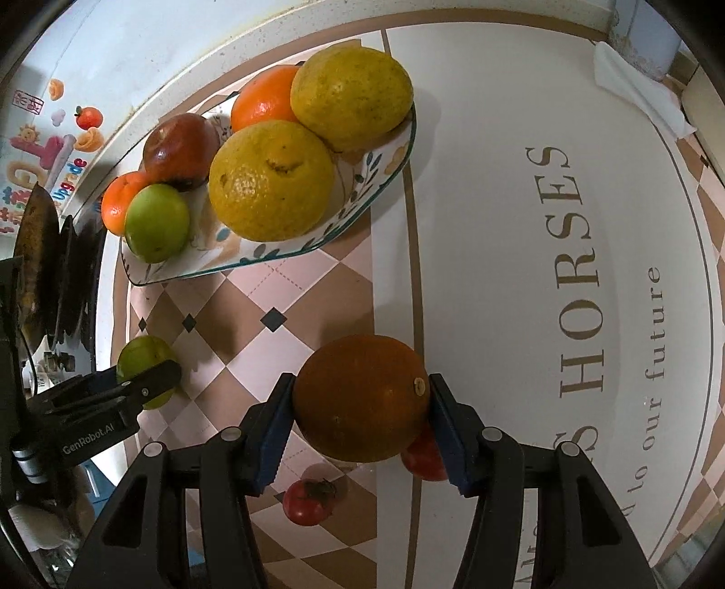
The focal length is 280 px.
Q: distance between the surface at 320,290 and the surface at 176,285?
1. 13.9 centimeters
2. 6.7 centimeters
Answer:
1. 13.9 centimeters
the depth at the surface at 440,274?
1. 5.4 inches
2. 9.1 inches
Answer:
1. 5.4 inches
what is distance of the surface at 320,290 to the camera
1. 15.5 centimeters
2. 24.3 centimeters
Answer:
1. 15.5 centimeters
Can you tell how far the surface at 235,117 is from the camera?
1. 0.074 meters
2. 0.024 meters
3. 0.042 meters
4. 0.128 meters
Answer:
4. 0.128 meters
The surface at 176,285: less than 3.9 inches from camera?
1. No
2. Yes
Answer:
1. No
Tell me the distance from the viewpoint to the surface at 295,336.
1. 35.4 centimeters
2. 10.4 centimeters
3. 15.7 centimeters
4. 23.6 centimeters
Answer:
3. 15.7 centimeters
